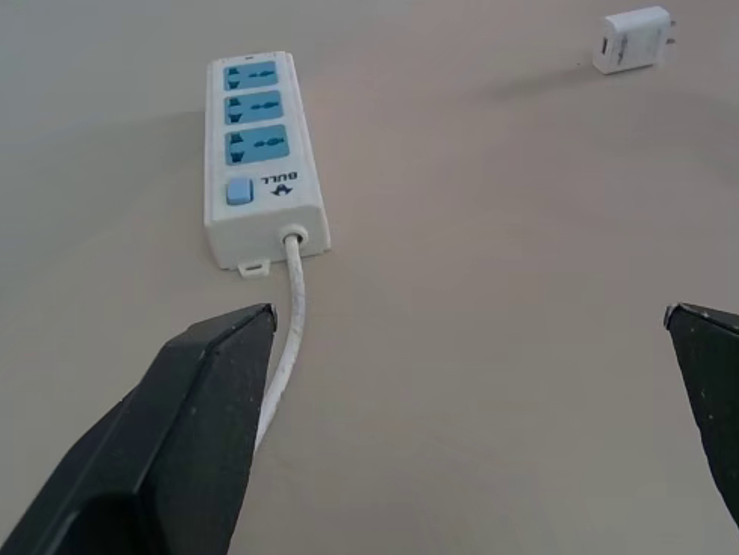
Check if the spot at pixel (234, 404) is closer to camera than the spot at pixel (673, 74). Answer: Yes.
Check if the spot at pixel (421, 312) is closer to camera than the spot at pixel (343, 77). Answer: Yes.
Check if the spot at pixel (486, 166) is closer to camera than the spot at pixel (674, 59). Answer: Yes.
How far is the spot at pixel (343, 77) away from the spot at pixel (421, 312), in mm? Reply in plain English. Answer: I'd say 231 mm.
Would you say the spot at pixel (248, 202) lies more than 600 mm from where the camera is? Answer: No.
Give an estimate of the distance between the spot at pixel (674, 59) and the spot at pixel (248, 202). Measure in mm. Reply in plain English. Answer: Just about 343 mm.
